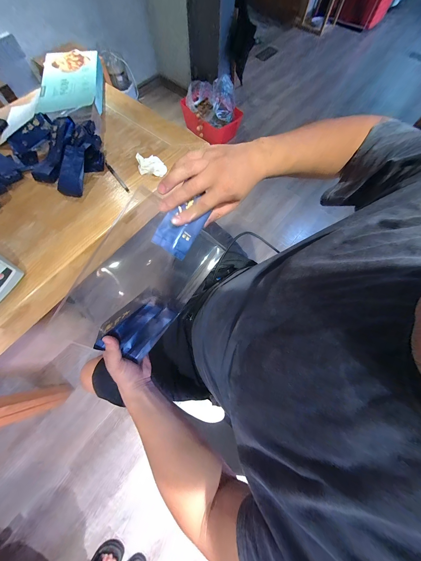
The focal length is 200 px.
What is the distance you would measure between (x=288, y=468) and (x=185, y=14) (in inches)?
106.47

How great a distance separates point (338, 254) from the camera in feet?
0.76

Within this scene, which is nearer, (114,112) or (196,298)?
(196,298)

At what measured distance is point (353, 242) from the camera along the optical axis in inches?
9.02

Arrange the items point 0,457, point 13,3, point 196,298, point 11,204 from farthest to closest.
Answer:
1. point 13,3
2. point 0,457
3. point 11,204
4. point 196,298

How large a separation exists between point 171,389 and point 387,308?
51.5cm

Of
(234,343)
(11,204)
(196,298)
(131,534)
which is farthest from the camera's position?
(131,534)

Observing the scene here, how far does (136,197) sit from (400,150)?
566mm

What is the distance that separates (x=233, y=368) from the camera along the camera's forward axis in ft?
0.94

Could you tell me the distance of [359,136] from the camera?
1.060 ft

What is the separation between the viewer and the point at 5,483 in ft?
2.94

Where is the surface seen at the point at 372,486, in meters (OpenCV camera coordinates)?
(0.102, 0.130, 0.124)

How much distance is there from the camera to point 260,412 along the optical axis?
210mm

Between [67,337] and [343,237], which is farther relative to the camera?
[67,337]

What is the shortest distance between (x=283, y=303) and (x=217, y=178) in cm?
18.8

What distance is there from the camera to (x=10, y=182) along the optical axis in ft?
1.87

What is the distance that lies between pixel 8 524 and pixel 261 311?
4.760 feet

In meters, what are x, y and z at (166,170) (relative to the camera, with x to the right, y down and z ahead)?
(-0.135, -0.333, 0.596)

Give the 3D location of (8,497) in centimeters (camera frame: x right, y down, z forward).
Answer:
(-89.8, 96.6, 87.4)

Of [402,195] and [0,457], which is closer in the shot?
[402,195]

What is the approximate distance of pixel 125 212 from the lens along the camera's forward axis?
560 mm

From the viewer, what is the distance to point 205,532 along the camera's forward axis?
252 millimetres

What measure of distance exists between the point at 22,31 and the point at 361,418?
2.34 meters
